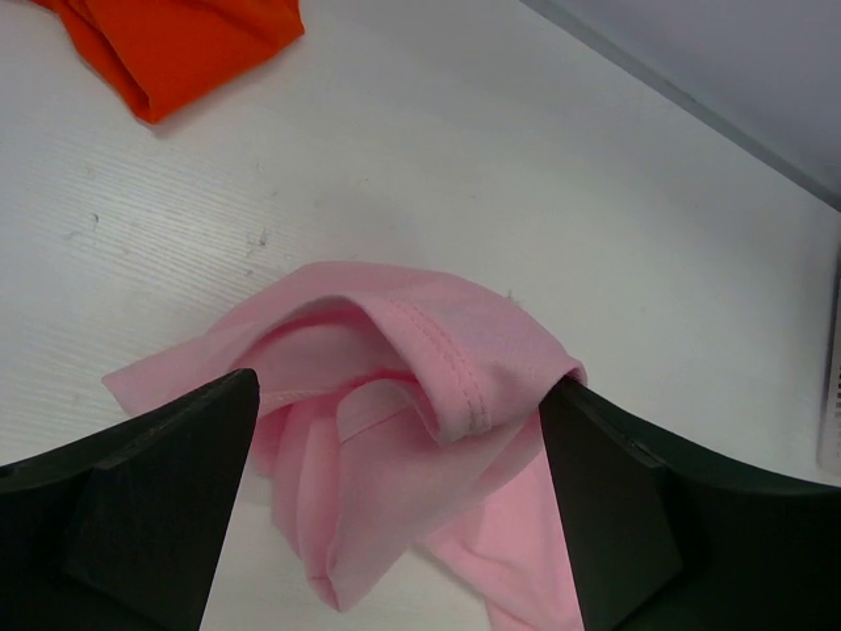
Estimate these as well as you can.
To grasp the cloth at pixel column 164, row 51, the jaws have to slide left.
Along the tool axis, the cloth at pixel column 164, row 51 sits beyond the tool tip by 223 mm.
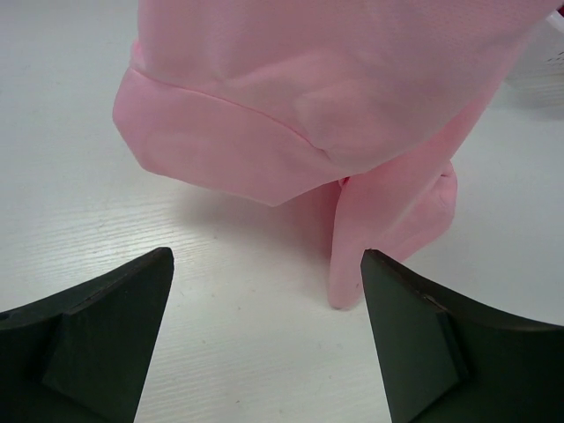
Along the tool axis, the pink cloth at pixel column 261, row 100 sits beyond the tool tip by 76 mm.
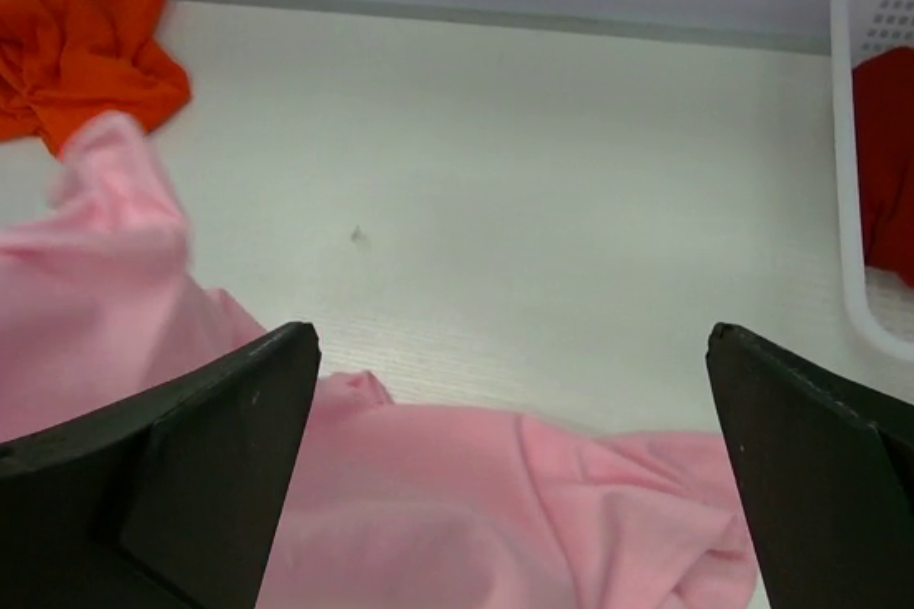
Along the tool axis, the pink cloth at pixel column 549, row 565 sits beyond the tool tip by 42 mm.
